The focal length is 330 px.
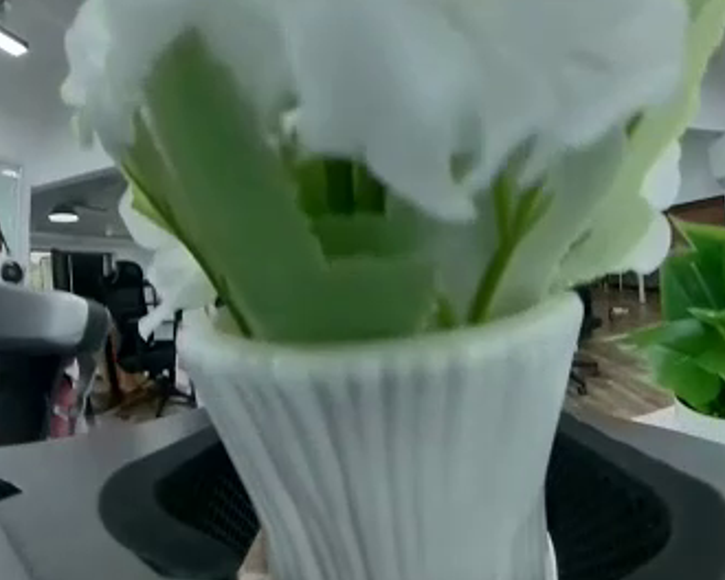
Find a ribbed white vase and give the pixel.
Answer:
(389, 530)

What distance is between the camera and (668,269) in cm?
20.4

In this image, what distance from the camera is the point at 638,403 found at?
1593 mm

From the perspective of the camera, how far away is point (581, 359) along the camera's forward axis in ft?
7.779

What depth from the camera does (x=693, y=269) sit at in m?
0.179

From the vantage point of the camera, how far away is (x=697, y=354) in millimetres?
177
